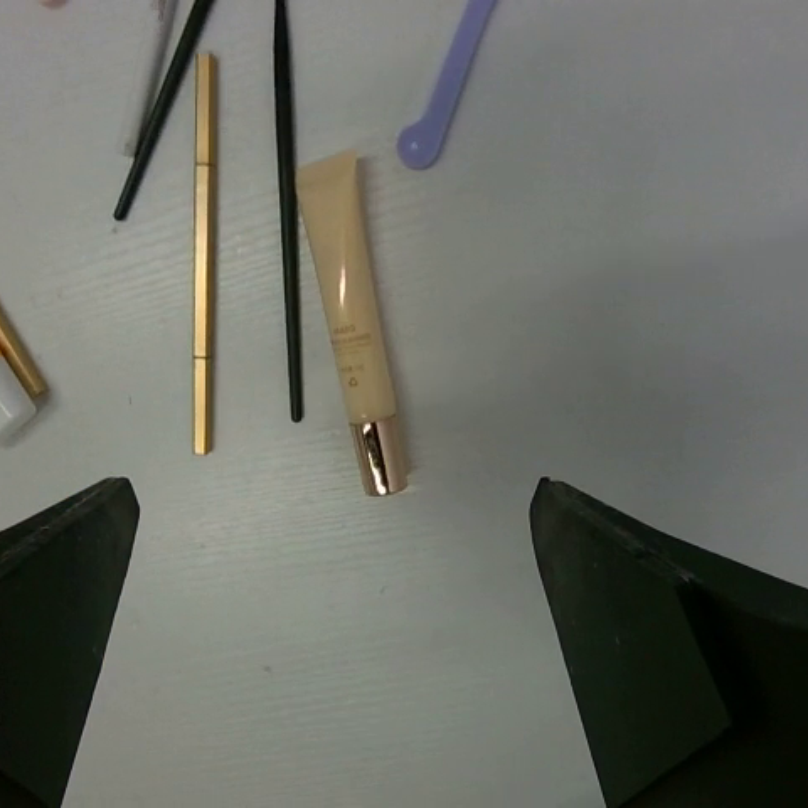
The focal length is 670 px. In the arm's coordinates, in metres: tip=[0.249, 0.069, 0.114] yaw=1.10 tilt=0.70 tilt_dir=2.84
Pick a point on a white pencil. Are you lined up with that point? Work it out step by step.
White pencil: pixel (150, 59)
Spot straight below the gripper: (370, 415)
Gap right in the image ≈ -0.085 m
Gap up in the image ≈ 0.131 m
Image right, in the arm's axes = (cos(yaw), sin(yaw)) = (cos(1.10), sin(1.10)) = (0.454, 0.891)
Image up, in the arm's axes = (-sin(yaw), cos(yaw)) = (-0.891, 0.454)
Move = gap right * image right + gap up * image up = -0.085 * (0.454, 0.891) + 0.131 * (-0.891, 0.454) = (-0.155, -0.016) m
Goal = tip + move = (0.249, 0.069) + (-0.155, -0.016) = (0.094, 0.053) m
Length of the move = sqrt((-0.155)^2 + (-0.016)^2) = 0.156 m
Lined up (within 0.02 m)? 0.156 >= 0.02, so no
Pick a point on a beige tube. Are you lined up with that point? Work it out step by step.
Beige tube: pixel (329, 194)
Spot straight below the gripper: (370, 415)
Gap right in the image ≈ -0.017 m
Gap up in the image ≈ 0.079 m
Image right, in the arm's axes = (cos(yaw), sin(yaw)) = (cos(1.10), sin(1.10)) = (0.454, 0.891)
Image up, in the arm's axes = (-sin(yaw), cos(yaw)) = (-0.891, 0.454)
Move = gap right * image right + gap up * image up = -0.017 * (0.454, 0.891) + 0.079 * (-0.891, 0.454) = (-0.078, 0.021) m
Goal = tip + move = (0.249, 0.069) + (-0.078, 0.021) = (0.171, 0.090) m
Length of the move = sqrt((-0.078)^2 + 0.021^2) = 0.081 m
Lined up (within 0.02 m)? 0.081 >= 0.02, so no
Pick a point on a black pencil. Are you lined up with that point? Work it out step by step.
Black pencil: pixel (194, 26)
Spot straight below the gripper: (370, 415)
Gap right in the image ≈ -0.066 m
Gap up in the image ≈ 0.140 m
Image right, in the arm's axes = (cos(yaw), sin(yaw)) = (cos(1.10), sin(1.10)) = (0.454, 0.891)
Image up, in the arm's axes = (-sin(yaw), cos(yaw)) = (-0.891, 0.454)
Move = gap right * image right + gap up * image up = -0.066 * (0.454, 0.891) + 0.140 * (-0.891, 0.454) = (-0.155, 0.005) m
Goal = tip + move = (0.249, 0.069) + (-0.155, 0.005) = (0.094, 0.074) m
Length of the move = sqrt((-0.155)^2 + 0.005^2) = 0.155 m
Lined up (within 0.02 m)? 0.155 >= 0.02, so no
